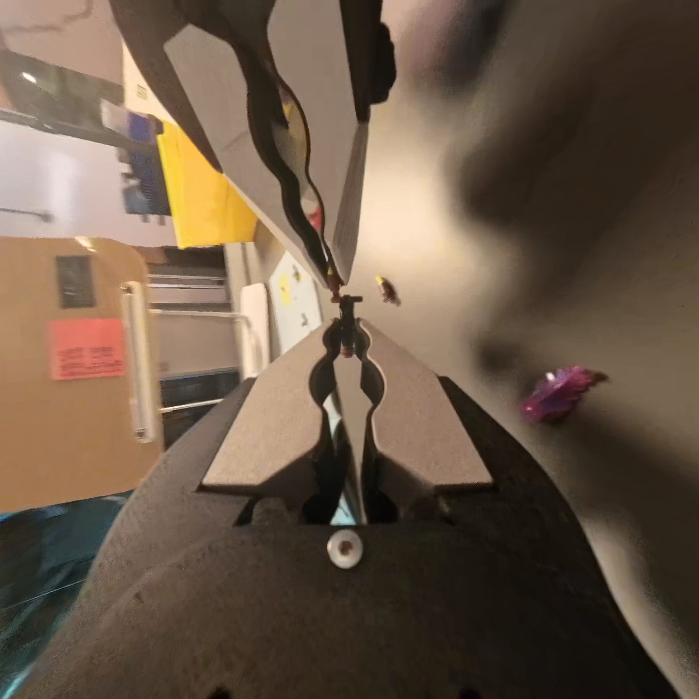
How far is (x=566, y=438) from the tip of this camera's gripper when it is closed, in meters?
0.103

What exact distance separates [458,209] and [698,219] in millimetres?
82

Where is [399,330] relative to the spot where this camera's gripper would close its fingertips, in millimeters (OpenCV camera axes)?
(31, 3, 31)

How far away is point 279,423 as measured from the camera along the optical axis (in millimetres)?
78

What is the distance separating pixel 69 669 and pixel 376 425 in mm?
64

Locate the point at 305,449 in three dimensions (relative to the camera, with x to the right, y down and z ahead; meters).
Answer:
(-0.011, 0.024, 0.071)

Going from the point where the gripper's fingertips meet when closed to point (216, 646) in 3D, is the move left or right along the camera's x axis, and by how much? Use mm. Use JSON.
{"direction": "left", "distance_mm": 18}

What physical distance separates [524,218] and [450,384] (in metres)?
0.077

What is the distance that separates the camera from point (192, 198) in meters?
0.348

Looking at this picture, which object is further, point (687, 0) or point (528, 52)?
point (528, 52)

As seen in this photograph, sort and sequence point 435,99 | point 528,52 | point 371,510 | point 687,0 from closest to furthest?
point 687,0 → point 528,52 → point 435,99 → point 371,510

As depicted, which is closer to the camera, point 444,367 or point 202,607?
point 202,607

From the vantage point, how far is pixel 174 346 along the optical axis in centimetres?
372.0

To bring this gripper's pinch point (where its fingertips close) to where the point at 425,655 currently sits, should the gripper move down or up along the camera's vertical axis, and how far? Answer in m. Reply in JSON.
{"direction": "down", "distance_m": 0.057}

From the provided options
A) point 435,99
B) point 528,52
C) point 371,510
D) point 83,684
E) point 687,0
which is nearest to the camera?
point 83,684

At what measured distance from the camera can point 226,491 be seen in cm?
6.3

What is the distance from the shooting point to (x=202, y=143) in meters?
0.115

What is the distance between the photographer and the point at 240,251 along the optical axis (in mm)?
544

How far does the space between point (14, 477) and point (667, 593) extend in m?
0.586

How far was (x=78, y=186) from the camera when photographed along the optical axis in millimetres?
4024

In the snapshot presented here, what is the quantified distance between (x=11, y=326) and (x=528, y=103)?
558mm

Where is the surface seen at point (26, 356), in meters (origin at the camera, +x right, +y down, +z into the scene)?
(-0.408, 0.009, 0.370)

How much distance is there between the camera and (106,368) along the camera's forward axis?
0.391m

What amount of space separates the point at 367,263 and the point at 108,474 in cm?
43.7

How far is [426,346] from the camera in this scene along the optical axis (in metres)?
0.166

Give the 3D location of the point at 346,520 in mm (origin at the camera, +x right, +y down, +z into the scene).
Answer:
(-2, 147, 253)

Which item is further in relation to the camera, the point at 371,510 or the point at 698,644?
the point at 371,510
